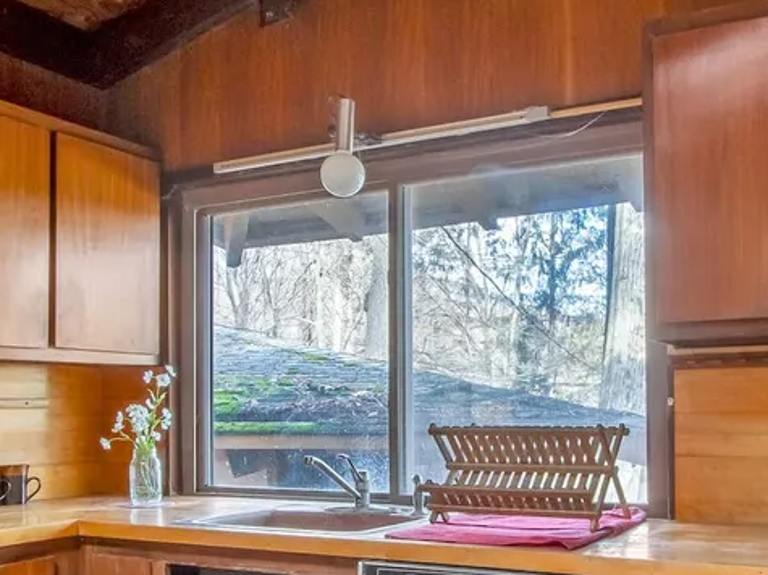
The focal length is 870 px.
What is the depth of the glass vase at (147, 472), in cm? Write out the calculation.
Endpoints: (154, 445), (154, 506)
Physical span ≈ 20.5 cm
Span in the image = 506 - 445 = 61 px
Depth = focal length * physical span / span in the image = 870 * 20.5 / 61 = 292.4 cm
